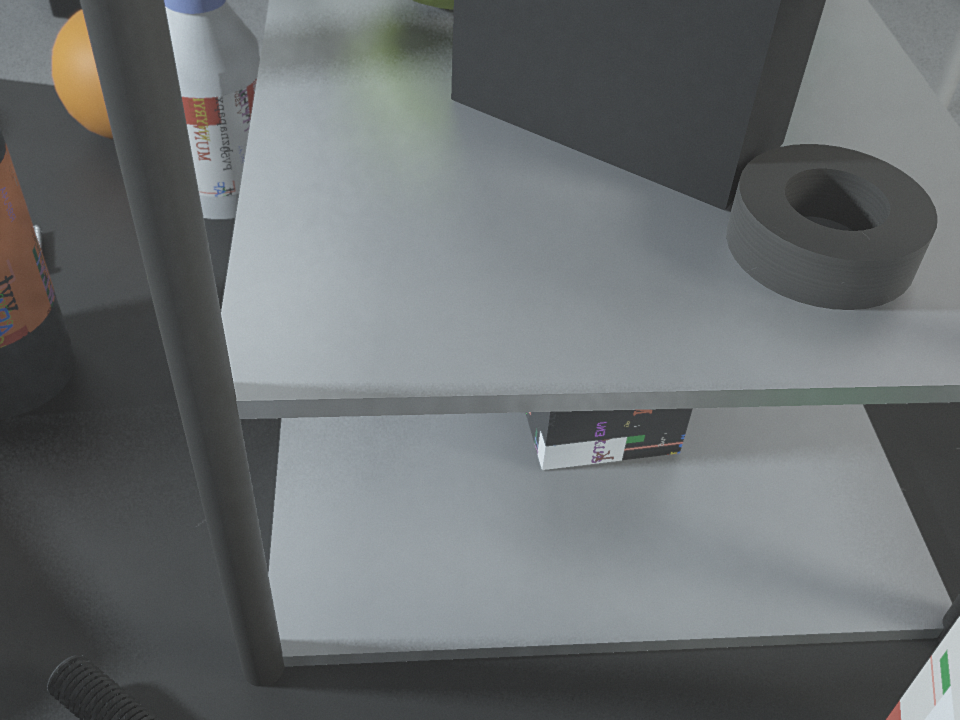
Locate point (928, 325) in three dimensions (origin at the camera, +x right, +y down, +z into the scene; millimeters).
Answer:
(133, -10, 306)

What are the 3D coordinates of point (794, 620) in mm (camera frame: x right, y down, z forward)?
(119, 98, 388)

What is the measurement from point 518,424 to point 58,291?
24.1 cm

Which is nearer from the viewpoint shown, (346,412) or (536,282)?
(346,412)

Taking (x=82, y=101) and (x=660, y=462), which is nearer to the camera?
(x=660, y=462)

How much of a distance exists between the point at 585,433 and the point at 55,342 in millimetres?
234

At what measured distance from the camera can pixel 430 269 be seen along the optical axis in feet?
1.028

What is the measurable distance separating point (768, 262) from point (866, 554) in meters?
0.162

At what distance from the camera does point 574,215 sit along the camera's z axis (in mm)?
336

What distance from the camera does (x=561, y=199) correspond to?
13.45 inches

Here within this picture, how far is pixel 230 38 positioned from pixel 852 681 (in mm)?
394

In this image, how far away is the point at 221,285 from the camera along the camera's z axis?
1.696 ft

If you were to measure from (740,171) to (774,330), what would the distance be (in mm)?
63

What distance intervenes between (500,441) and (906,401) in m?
0.190

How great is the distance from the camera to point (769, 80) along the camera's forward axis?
316 mm

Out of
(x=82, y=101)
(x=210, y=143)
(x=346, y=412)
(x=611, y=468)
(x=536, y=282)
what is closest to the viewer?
(x=346, y=412)

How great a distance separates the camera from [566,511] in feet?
1.375

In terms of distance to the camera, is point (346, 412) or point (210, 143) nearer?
point (346, 412)

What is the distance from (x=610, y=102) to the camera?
0.341 m

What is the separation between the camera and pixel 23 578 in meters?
0.394

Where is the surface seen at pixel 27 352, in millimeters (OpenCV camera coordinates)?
(-191, -3, 435)

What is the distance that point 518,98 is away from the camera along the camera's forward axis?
363 millimetres

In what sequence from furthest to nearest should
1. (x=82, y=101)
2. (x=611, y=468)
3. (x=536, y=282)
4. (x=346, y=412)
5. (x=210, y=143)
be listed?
(x=82, y=101) → (x=210, y=143) → (x=611, y=468) → (x=536, y=282) → (x=346, y=412)
